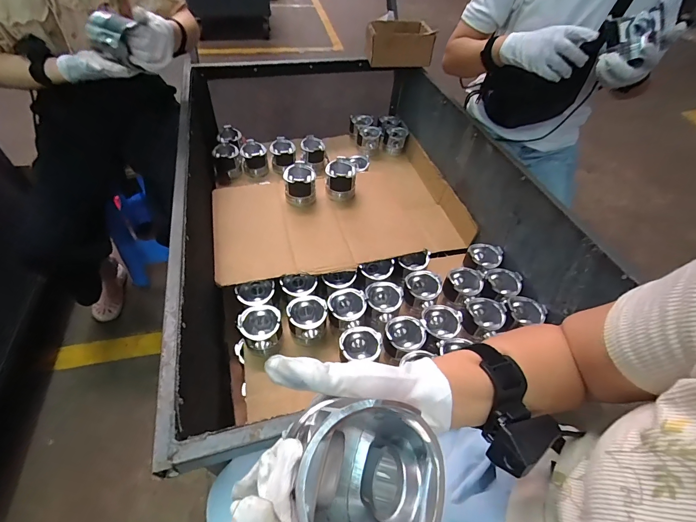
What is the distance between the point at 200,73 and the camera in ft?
3.520

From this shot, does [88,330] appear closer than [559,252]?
No

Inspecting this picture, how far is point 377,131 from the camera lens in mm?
1317

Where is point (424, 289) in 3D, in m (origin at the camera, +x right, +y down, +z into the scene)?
(0.185, 0.069, 0.845)

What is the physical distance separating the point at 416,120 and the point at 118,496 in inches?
56.72

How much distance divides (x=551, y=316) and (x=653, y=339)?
551 mm

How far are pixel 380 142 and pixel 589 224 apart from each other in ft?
4.287

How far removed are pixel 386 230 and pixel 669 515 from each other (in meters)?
0.855

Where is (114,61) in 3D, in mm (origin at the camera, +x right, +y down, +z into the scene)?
(-449, -384, 669)

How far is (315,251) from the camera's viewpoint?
32.91 inches

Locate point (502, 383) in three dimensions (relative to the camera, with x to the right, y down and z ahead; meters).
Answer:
(0.131, 0.104, 0.296)

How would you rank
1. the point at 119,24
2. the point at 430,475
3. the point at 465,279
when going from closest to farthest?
1. the point at 430,475
2. the point at 119,24
3. the point at 465,279

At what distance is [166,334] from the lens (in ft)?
1.516

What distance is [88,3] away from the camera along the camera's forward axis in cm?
75.4

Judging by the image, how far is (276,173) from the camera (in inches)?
47.28

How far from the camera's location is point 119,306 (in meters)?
1.250

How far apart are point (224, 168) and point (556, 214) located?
960mm

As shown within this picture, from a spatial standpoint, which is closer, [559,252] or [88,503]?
[559,252]

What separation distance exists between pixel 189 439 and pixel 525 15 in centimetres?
106.8

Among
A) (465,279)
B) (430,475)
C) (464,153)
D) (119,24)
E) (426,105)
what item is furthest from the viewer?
(426,105)

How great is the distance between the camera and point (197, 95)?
42.39 inches

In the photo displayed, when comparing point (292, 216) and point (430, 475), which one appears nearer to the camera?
point (430, 475)

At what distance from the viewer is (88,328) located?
119.5 centimetres
